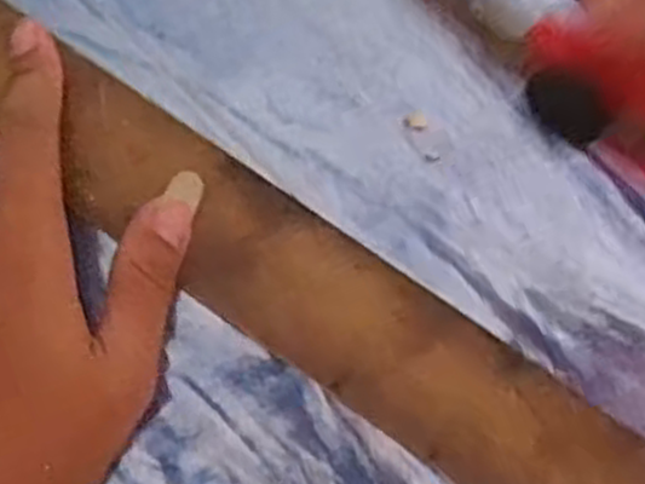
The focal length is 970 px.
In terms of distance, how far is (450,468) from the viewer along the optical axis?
12.73 inches

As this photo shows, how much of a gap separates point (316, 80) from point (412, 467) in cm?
13.9

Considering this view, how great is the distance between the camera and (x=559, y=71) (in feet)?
0.785

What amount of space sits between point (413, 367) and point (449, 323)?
19 millimetres

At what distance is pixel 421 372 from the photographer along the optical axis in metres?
0.326

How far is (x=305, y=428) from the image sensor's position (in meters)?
0.329

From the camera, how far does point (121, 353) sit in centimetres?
29.6

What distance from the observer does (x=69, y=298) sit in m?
0.294

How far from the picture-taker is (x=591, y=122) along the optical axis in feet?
0.785

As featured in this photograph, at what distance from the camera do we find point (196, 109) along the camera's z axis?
1.125 ft

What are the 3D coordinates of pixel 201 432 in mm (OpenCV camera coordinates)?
(-41, 65, 324)

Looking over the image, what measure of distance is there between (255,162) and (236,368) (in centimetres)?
7.2

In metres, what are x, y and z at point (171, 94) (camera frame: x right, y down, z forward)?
(-0.054, -0.052, 0.343)

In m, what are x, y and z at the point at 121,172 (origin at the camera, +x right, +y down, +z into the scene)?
(-0.071, -0.024, 0.337)

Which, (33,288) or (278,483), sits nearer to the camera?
(33,288)

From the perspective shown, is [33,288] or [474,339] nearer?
[33,288]

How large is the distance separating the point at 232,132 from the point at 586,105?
140mm

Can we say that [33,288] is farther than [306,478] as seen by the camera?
No

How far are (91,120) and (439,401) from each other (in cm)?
15.5

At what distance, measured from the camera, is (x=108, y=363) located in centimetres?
29.3
